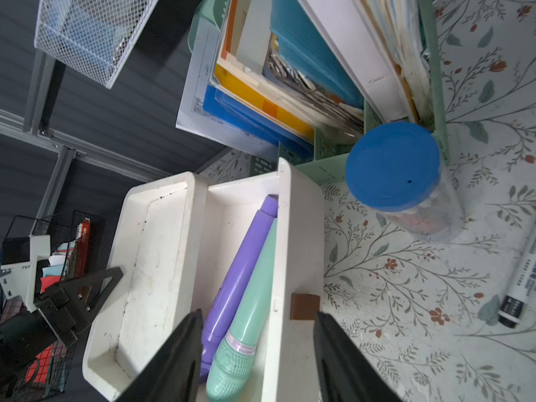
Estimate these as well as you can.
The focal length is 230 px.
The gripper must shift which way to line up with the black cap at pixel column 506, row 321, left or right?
Looks like right.
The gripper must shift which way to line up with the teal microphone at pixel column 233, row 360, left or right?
Looks like left.
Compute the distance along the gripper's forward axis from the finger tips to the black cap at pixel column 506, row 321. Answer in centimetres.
The black cap at pixel column 506, row 321 is 9.8 cm ahead.
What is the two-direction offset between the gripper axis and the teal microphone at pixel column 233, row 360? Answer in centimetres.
Shift 3.1 cm to the left and 16.9 cm down.
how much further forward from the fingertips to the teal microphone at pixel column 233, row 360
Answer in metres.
Looks like 0.081 m.
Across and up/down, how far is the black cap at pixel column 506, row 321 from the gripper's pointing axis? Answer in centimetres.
The alignment correction needed for the black cap at pixel column 506, row 321 in the gripper's frame is 25.9 cm to the right and 12.9 cm down.
